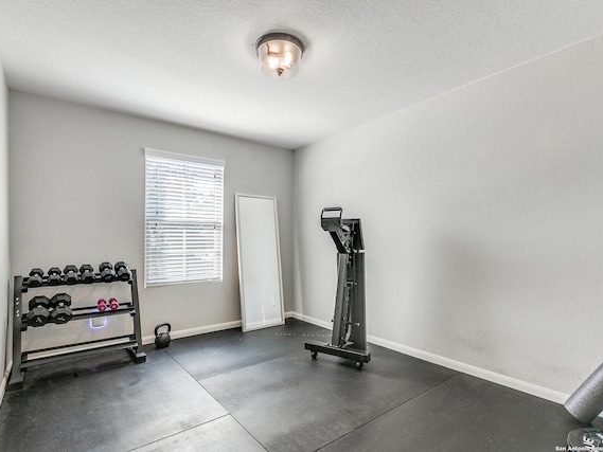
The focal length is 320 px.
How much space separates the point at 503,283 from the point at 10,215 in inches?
177

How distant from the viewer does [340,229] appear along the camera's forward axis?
309 cm

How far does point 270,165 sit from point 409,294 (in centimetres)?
271

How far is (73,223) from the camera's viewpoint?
3387mm

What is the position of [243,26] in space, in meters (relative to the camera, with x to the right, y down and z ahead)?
(-0.39, -1.33, 2.16)

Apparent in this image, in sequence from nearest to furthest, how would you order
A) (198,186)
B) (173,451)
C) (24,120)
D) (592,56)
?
1. (173,451)
2. (592,56)
3. (24,120)
4. (198,186)

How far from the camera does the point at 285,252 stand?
16.3 feet

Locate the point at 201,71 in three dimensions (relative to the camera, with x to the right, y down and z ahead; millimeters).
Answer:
(-836, -1304, 2741)

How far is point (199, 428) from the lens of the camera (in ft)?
6.98

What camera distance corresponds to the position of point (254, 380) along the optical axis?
2.83 meters

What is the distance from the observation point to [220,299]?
170 inches

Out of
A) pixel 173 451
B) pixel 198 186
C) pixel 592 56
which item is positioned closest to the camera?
pixel 173 451

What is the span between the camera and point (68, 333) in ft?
10.9

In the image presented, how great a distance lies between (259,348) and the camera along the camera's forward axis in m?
3.62

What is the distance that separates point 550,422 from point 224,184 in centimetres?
399

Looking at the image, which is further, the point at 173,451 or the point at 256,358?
the point at 256,358

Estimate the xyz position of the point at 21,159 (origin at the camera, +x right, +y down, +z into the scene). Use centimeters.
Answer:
(-268, -64, 315)

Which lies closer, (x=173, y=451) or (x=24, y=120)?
(x=173, y=451)

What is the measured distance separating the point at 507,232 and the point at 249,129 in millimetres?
3091

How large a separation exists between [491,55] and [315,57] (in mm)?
1354

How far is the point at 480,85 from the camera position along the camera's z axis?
2847 millimetres

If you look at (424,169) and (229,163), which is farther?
(229,163)

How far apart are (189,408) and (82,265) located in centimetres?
200
